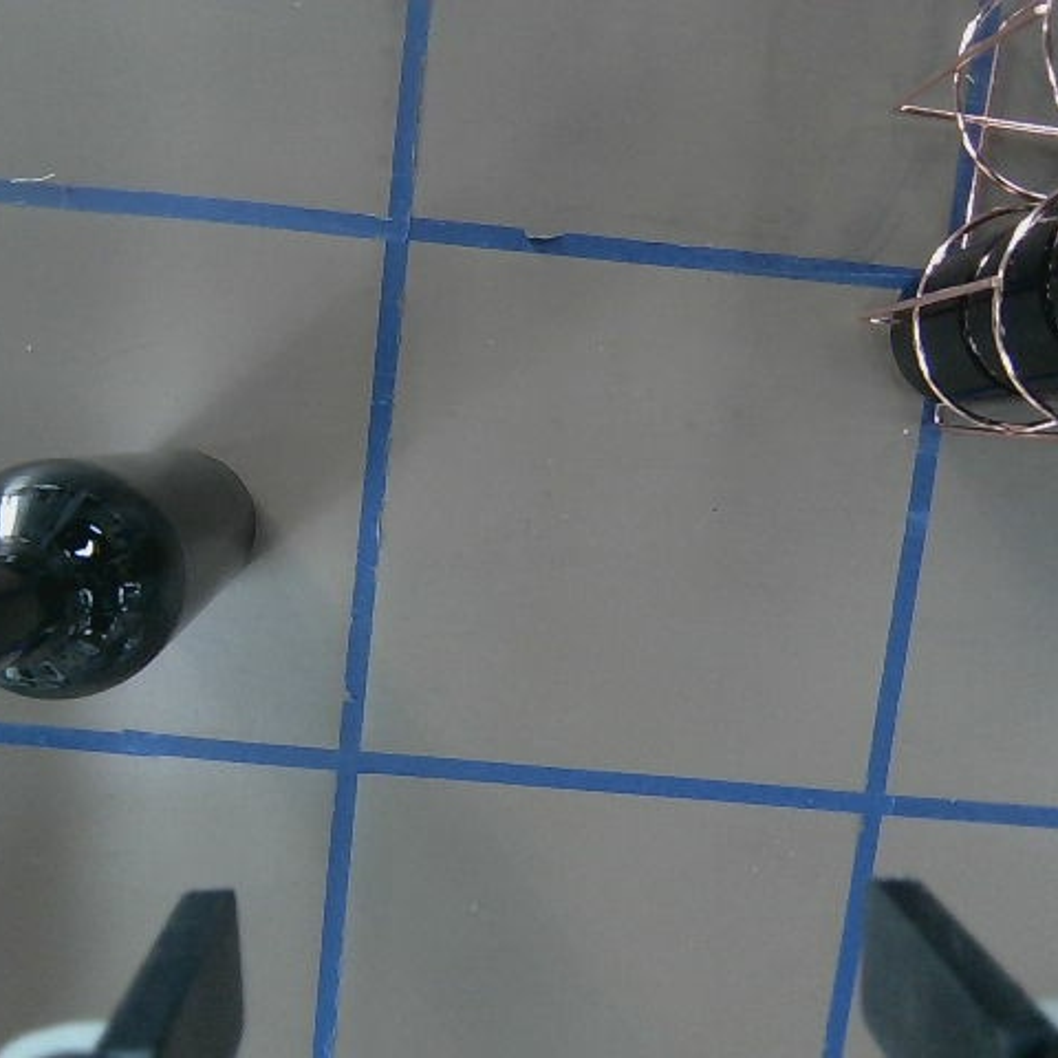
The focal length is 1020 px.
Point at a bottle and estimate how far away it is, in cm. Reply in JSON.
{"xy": [73, 563], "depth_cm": 27.8}
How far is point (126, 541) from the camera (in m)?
0.291
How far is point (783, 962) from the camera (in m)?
0.485
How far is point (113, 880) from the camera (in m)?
0.471
